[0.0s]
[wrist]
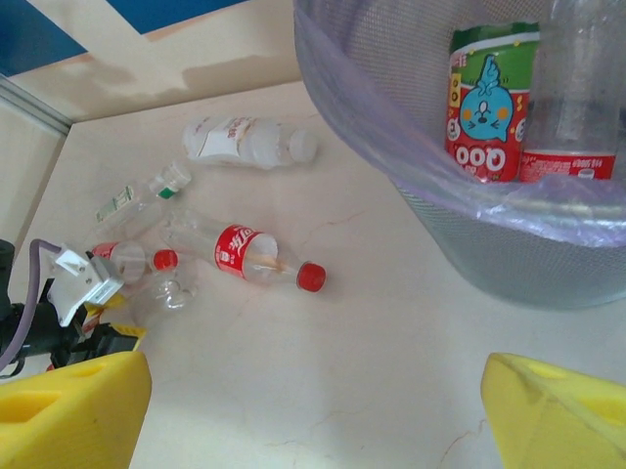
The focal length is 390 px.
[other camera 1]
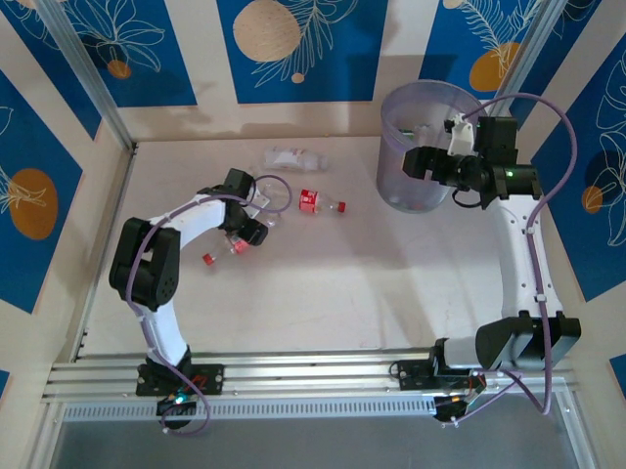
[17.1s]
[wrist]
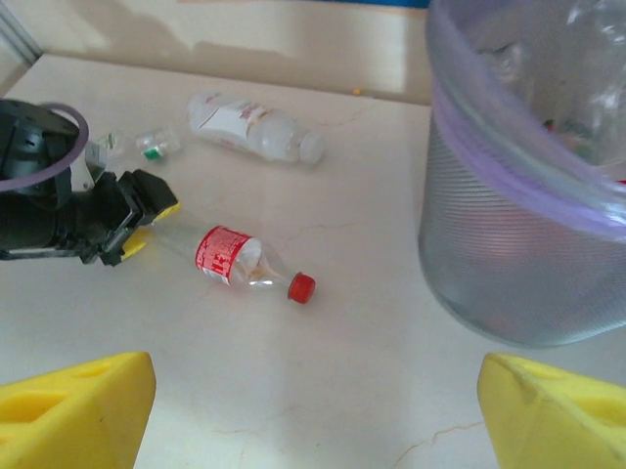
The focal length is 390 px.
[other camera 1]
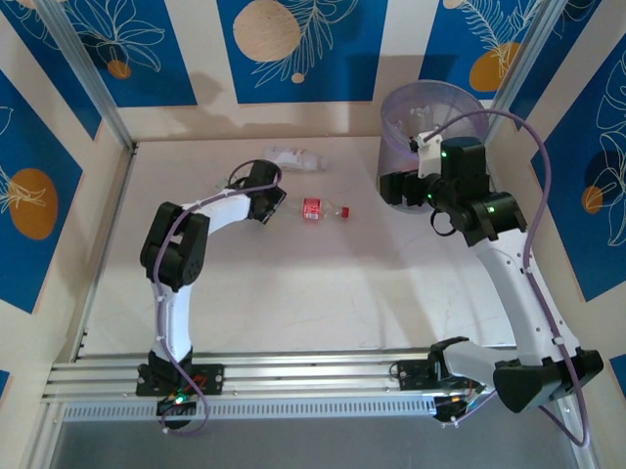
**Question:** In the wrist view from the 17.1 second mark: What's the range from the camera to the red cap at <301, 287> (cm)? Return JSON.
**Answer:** {"value_cm": 41.3}

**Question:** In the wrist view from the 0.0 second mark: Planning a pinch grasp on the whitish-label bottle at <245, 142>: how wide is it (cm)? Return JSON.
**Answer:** {"value_cm": 6.3}

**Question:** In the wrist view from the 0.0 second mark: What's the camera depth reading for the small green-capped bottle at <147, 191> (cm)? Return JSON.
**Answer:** {"value_cm": 56.6}

